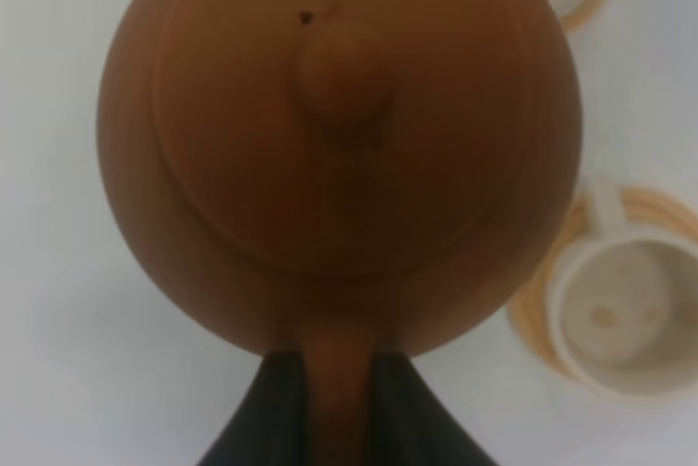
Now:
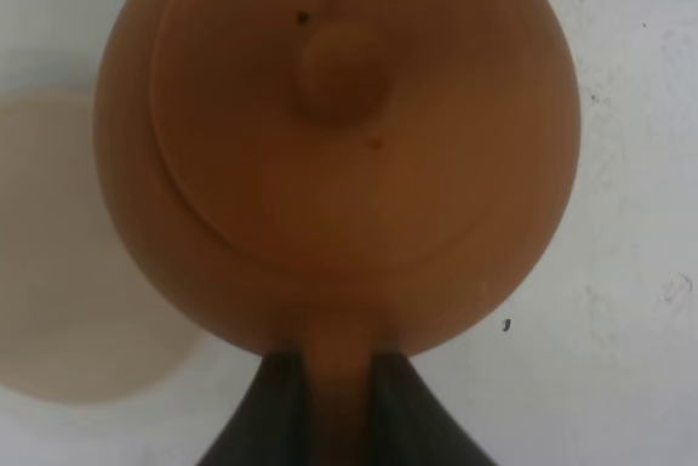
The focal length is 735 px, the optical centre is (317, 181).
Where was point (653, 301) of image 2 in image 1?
out of view
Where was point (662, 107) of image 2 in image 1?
out of view
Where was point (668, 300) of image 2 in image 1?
out of view
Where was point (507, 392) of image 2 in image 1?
out of view
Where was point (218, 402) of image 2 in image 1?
out of view
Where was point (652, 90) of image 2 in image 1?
out of view
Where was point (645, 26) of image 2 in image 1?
out of view
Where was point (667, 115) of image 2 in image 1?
out of view
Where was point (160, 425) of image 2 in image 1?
out of view
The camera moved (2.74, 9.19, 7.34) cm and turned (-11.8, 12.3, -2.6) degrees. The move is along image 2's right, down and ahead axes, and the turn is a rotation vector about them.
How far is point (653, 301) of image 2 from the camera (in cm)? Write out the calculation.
In image 1: out of view, so can't triangulate
Estimated depth ≈ 23.6 cm
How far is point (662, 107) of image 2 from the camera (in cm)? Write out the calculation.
In image 1: out of view, so can't triangulate
Estimated depth ≈ 21.8 cm
